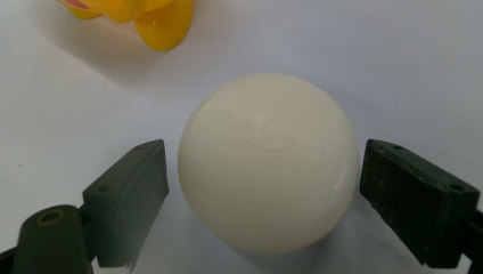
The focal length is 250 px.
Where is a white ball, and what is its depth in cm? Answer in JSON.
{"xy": [269, 159], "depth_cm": 8.5}
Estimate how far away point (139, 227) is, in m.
0.074
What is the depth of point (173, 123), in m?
0.135
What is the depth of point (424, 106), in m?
0.117
